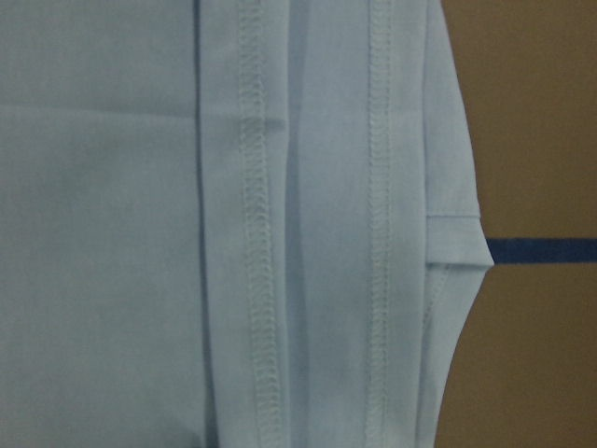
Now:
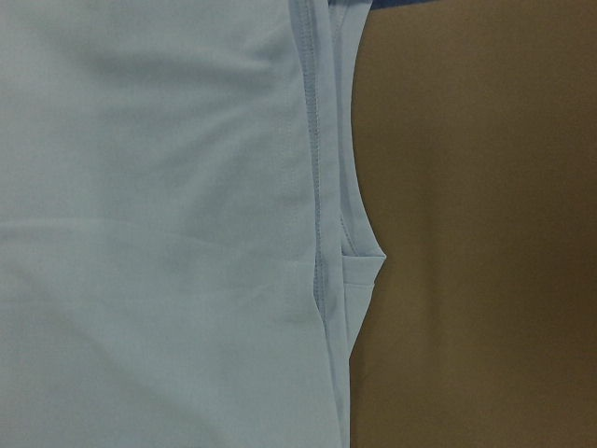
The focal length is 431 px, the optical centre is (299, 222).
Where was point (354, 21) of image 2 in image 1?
[461, 292]
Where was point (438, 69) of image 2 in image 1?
[565, 375]
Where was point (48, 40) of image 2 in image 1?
out of view
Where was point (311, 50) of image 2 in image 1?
[389, 336]
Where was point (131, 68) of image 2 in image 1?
[20, 347]
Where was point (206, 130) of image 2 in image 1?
out of view
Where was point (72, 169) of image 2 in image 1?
out of view
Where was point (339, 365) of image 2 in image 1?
out of view
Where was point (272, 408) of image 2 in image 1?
out of view
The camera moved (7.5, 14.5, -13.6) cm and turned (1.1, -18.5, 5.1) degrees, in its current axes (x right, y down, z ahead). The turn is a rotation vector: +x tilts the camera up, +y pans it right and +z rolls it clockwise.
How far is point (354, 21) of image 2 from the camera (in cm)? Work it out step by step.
Same point in image 1: (461, 292)
Lens distortion: small
Without the rotation = (461, 292) rotated by (-1.1, 18.5, -5.1) degrees = (658, 291)
Shift in x = 658 - 354 = 304 px
Pixels from centre = 658 - 299 = 359 px
Depth = (focal length * move right - pixels from centre * move ahead) / shift = (431 * 7.5 - 359 * (-13.6)) / 304 = (3232.5 - (-4882.4)) / 304 = 8114.9 / 304 = 26.7 cm
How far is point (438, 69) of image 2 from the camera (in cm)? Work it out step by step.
Same point in image 1: (565, 375)
Lens distortion: small
Without the rotation = (565, 375) rotated by (-1.1, 18.5, -5.1) degrees = (840, 398)
Shift in x = 840 - 438 = 402 px
Pixels from centre = 840 - 299 = 541 px
Depth = (focal length * move right - pixels from centre * move ahead) / shift = (431 * 7.5 - 541 * (-13.6)) / 402 = (3232.5 - (-7357.6)) / 402 = 10590.1 / 402 = 26.3 cm
